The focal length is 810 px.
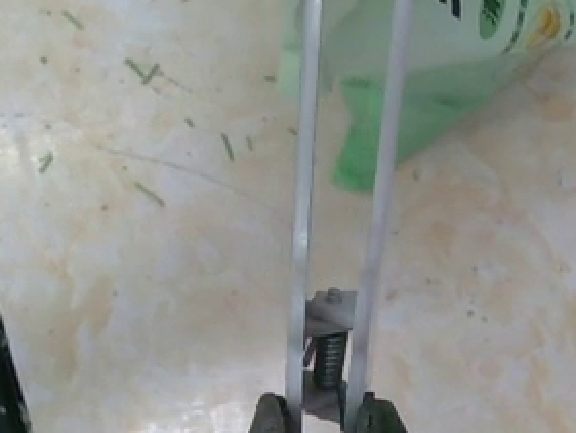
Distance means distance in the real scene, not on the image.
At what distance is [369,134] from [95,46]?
0.425 feet

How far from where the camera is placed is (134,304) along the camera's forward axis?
14.99 inches

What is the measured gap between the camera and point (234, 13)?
38.1cm

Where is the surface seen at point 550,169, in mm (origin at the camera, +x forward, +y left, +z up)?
(385, -128, 23)

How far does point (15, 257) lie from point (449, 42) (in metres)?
0.23

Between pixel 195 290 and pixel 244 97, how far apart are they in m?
0.09

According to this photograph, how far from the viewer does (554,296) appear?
386mm

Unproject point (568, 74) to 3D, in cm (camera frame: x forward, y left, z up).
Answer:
(38.5, -13.6, 6.8)

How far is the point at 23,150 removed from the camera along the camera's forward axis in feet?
1.24

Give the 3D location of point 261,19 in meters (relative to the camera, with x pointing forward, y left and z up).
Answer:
(0.381, 0.011, 0.089)

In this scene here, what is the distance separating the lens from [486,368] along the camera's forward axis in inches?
15.15

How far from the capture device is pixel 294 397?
0.13 m

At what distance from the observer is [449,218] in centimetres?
38.4

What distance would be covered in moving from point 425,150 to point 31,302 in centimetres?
19.6

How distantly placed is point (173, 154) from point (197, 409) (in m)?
0.12

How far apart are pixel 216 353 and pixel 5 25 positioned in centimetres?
17.4

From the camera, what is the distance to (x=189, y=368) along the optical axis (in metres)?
0.38

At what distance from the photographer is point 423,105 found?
0.34 metres
